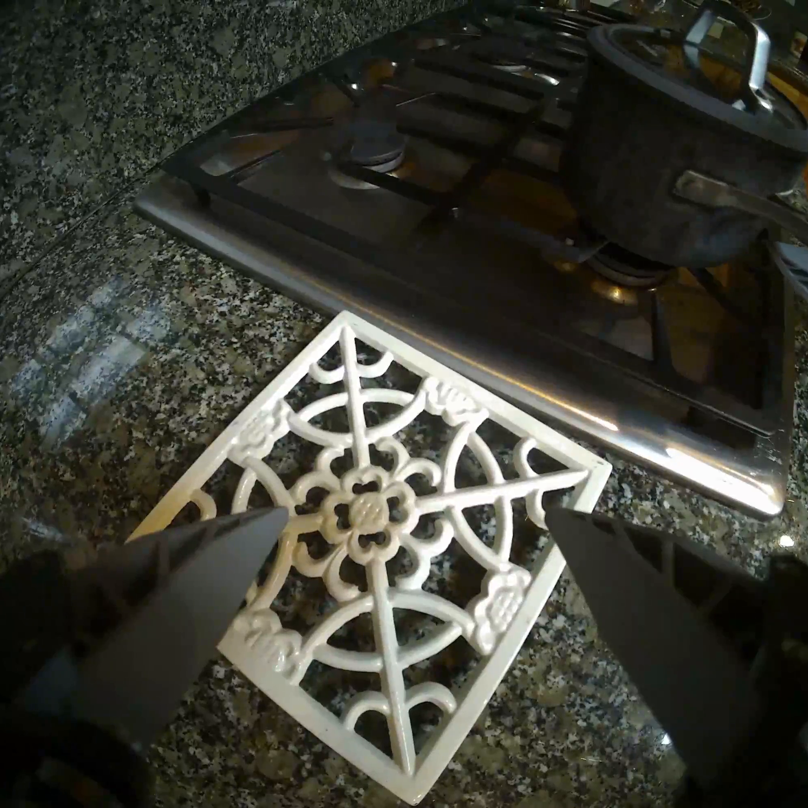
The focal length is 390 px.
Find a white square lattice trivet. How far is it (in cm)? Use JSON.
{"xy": [367, 514], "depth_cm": 17.9}
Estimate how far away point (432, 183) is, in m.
0.289
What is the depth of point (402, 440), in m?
0.201
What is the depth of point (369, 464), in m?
0.190
